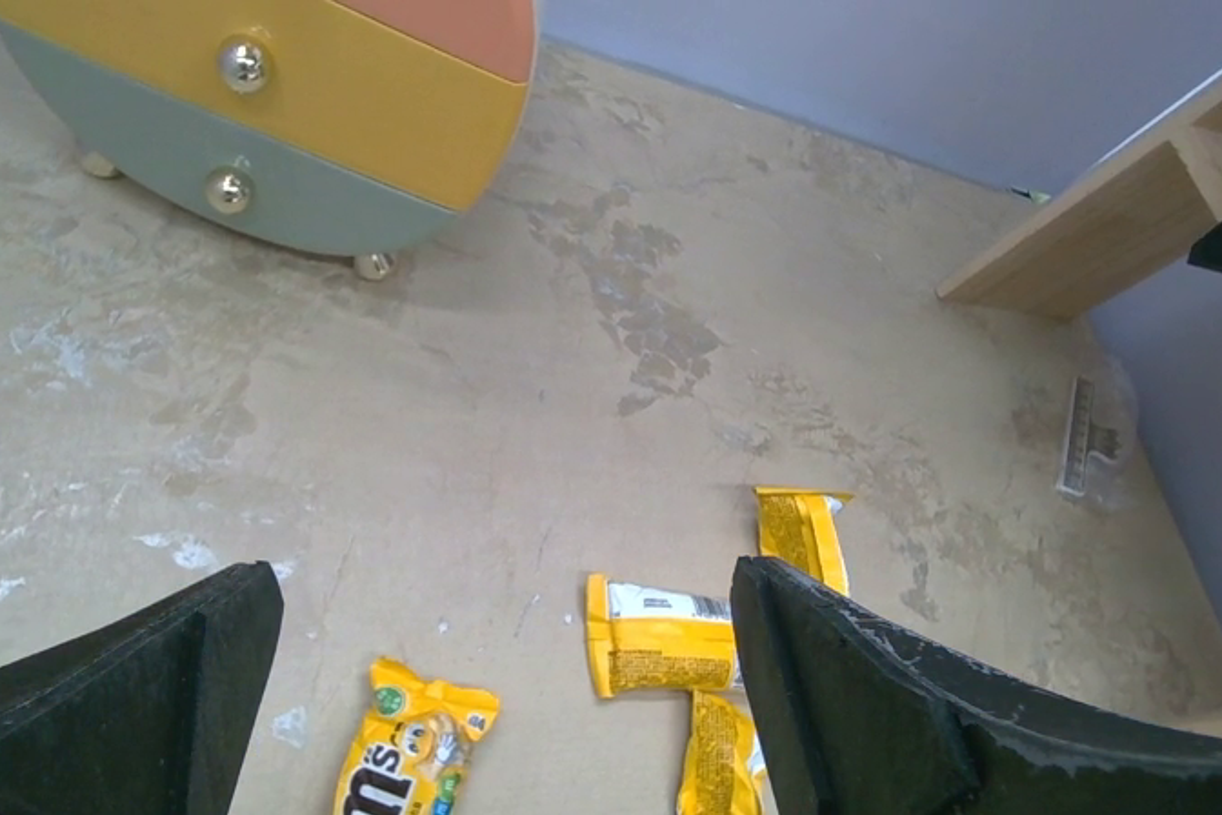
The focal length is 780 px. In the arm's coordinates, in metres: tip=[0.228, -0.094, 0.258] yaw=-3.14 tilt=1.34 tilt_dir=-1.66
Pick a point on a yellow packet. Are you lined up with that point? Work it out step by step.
Yellow packet: pixel (426, 719)
Spot straight below the gripper: (313, 741)
Gap right in the picture ~ 0.045 m
Gap up in the picture ~ 0.010 m
Picture right, in the arm's axes = (cos(yaw), sin(yaw)) = (cos(-3.14), sin(-3.14)) = (-1.000, -0.002)
Picture up, in the arm's axes = (-sin(yaw), cos(yaw)) = (0.002, -1.000)
Move = gap right * picture right + gap up * picture up = 0.045 * (-1.000, -0.002) + 0.010 * (0.002, -1.000) = (-0.045, -0.010) m
Goal = tip + move = (0.228, -0.094) + (-0.045, -0.010) = (0.183, -0.104) m
Distance to move = sqrt((-0.045)**2 + (-0.010)**2) = 0.046 m
Lined up (within 0.02 m)? 0.046 >= 0.02, so no
